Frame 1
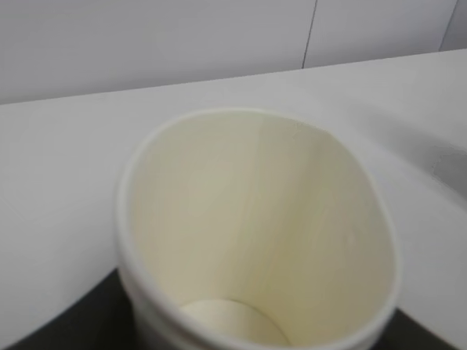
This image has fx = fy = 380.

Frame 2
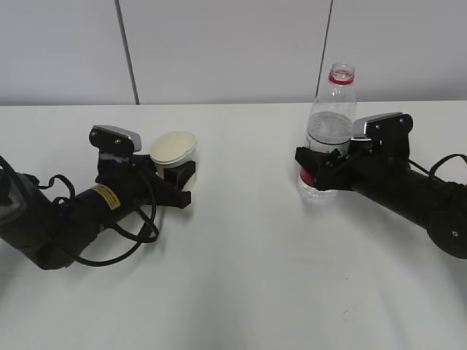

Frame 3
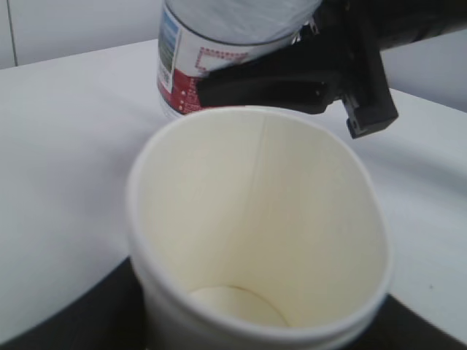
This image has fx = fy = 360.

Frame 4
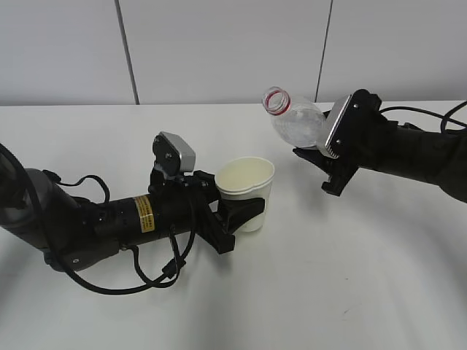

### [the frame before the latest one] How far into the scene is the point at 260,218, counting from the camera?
Roughly 13.2 centimeters.

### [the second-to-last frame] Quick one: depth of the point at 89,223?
Looks like 20.8 centimeters.

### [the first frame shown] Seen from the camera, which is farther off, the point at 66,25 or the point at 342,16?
My answer is the point at 342,16.

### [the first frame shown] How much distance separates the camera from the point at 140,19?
The depth is 32.0 centimeters.

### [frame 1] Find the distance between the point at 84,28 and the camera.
Approximately 29.8 centimeters.

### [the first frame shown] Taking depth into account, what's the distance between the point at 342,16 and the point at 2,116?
Just about 36.4 centimeters.

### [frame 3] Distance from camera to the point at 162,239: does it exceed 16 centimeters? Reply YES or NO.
NO

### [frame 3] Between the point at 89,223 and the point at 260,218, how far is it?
Approximately 12.1 centimeters.

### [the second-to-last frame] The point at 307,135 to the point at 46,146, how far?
It's about 22.3 centimeters.

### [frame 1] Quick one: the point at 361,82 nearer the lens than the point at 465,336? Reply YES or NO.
NO

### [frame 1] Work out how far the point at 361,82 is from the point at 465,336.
Around 30.9 centimeters, point to point.

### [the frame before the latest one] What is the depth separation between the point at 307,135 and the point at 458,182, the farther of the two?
My estimate is 22.3 centimeters.

